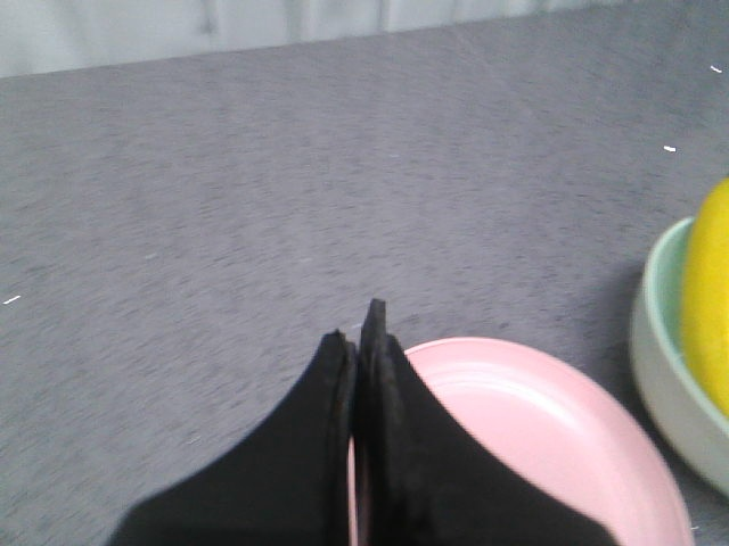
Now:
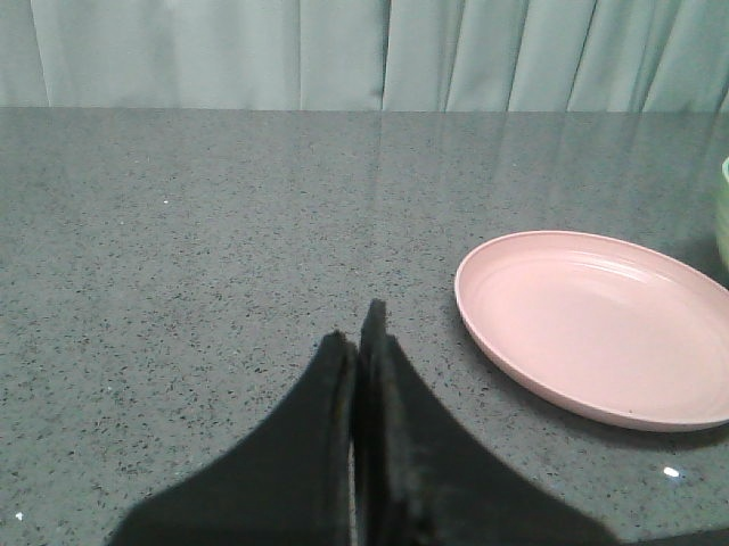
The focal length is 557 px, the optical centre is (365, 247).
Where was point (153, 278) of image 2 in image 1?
out of view
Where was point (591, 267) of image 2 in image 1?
[480, 386]
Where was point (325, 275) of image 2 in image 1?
[143, 461]
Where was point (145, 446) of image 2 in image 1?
out of view
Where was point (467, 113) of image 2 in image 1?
[336, 45]
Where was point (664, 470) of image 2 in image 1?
out of view
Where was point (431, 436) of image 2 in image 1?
on the gripper
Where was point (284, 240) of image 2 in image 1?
[84, 389]
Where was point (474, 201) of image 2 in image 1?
[343, 249]
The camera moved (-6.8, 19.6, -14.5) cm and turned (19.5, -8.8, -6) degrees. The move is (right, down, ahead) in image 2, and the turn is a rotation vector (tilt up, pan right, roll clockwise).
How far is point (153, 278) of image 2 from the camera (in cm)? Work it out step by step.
Match in image 1: out of view, so can't triangulate
Depth by eye ≈ 41.7 cm
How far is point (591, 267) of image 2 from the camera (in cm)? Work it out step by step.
Match in image 1: (480, 386)
Lens distortion: small
Without the rotation = (480, 386) rotated by (-19.5, 8.8, 6) degrees = (572, 650)
Disparity in y = 650 - 267 = 383 px
Pixels from centre = 650 - 247 = 403 px
Depth = (focal length × move down - pixels from centre × move ahead) / disparity = (557 × 19.6 - 403 × (-14.5)) / 383 = (10917.2 - (-5843.5)) / 383 = 16760.7 / 383 = 43.8 cm
